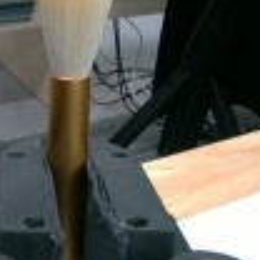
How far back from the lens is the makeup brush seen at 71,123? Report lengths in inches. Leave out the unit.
4.1
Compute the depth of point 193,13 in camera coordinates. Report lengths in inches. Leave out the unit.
58.0
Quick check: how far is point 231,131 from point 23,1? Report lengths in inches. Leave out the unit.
26.4
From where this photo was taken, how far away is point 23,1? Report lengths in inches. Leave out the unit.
57.6
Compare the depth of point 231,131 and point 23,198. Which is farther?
point 231,131
